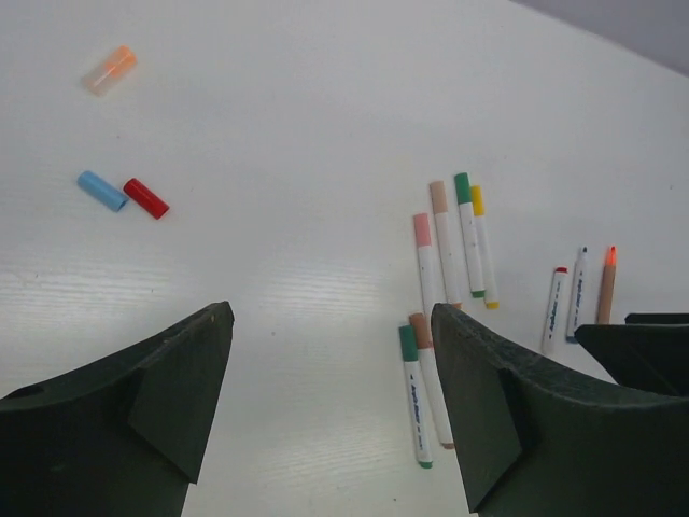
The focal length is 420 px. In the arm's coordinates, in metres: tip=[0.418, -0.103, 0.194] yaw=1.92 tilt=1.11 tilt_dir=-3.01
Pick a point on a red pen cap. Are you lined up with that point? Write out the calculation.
Red pen cap: pixel (135, 189)
Spot straight below the gripper: (239, 325)
Gap right in the picture ≈ -0.076 m
Gap up in the picture ≈ 0.090 m
Picture right, in the arm's axes = (cos(yaw), sin(yaw)) = (cos(1.92), sin(1.92)) = (-0.342, 0.940)
Picture up, in the arm's axes = (-sin(yaw), cos(yaw)) = (-0.940, -0.342)
Move = gap right × picture right + gap up × picture up = -0.076 × (-0.342, 0.940) + 0.090 × (-0.940, -0.342) = (-0.059, -0.102) m
New position = tip + move = (0.418, -0.103) + (-0.059, -0.102) = (0.359, -0.205) m
Distance to move = √((-0.059)² + (-0.102)²) = 0.118 m
Lined up (within 0.02 m)? 0.118 ≥ 0.02, so no
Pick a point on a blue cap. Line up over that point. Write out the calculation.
Blue cap: pixel (89, 182)
Spot straight below the gripper: (239, 325)
Gap right in the picture ≈ -0.103 m
Gap up in the picture ≈ 0.091 m
Picture right, in the arm's axes = (cos(yaw), sin(yaw)) = (cos(1.92), sin(1.92)) = (-0.342, 0.940)
Picture up, in the arm's axes = (-sin(yaw), cos(yaw)) = (-0.940, -0.342)
Move = gap right × picture right + gap up × picture up = -0.103 × (-0.342, 0.940) + 0.091 × (-0.940, -0.342) = (-0.050, -0.128) m
New position = tip + move = (0.418, -0.103) + (-0.050, -0.128) = (0.368, -0.231) m
Distance to move = √((-0.050)² + (-0.128)²) = 0.137 m
Already lined up (within 0.02 m)? 0.137 ≥ 0.02, so no
